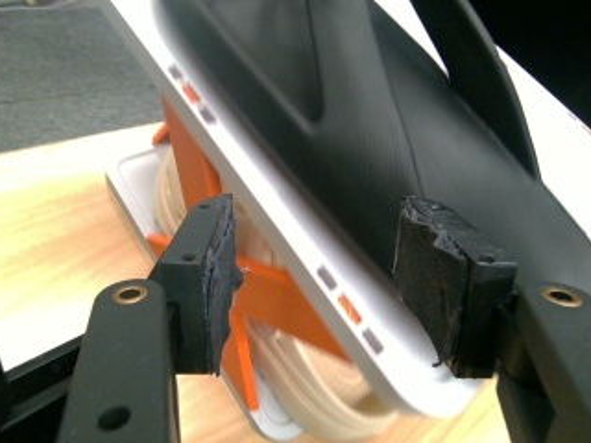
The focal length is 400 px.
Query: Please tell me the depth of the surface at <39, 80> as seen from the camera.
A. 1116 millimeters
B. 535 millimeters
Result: A
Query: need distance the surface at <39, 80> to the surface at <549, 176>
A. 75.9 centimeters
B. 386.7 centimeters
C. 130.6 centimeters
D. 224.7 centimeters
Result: C
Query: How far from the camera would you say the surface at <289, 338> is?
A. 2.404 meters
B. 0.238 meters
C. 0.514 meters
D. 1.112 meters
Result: B
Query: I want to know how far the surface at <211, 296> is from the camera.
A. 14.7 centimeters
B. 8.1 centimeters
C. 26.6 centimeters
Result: B
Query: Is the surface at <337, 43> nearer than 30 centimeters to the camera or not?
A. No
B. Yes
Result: B
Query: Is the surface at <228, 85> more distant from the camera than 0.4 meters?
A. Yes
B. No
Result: B
